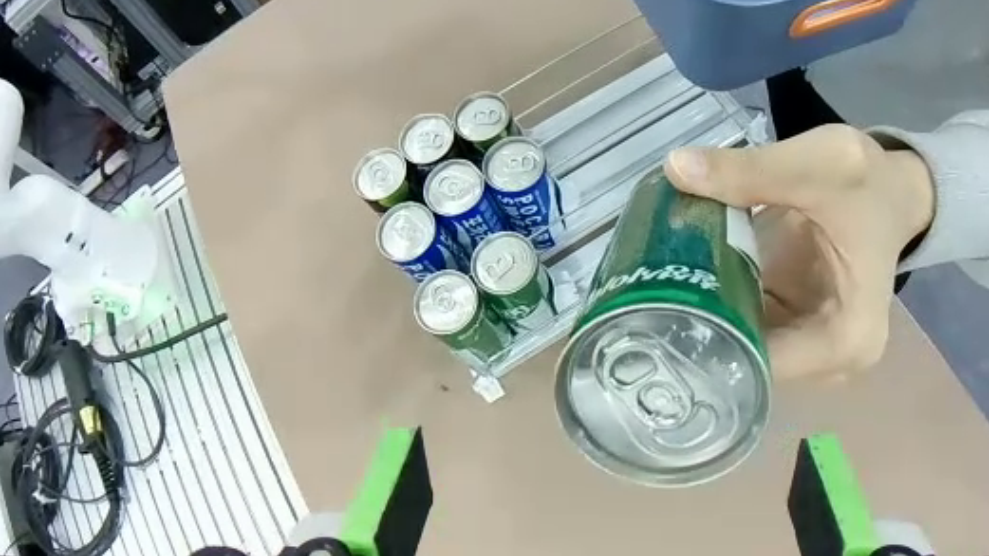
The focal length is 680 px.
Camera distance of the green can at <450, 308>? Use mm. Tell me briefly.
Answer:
From where the picture was taken, the green can at <450, 308> is about 511 mm away.
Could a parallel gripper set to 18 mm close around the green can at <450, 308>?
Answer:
No.
